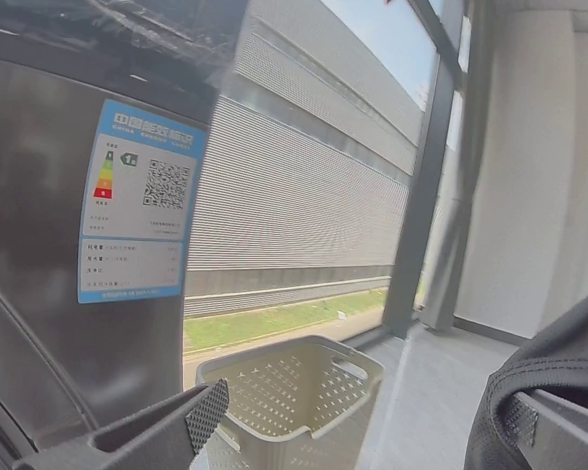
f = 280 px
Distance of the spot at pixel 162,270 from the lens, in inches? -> The z-distance from the camera to the spot at pixel 162,270 is 7.0in.
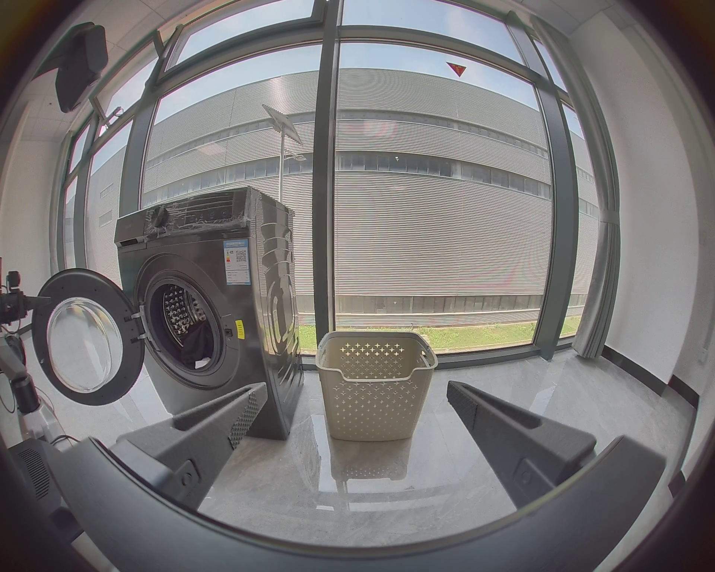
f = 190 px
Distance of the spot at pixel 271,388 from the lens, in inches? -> The z-distance from the camera to the spot at pixel 271,388 is 20.0in.
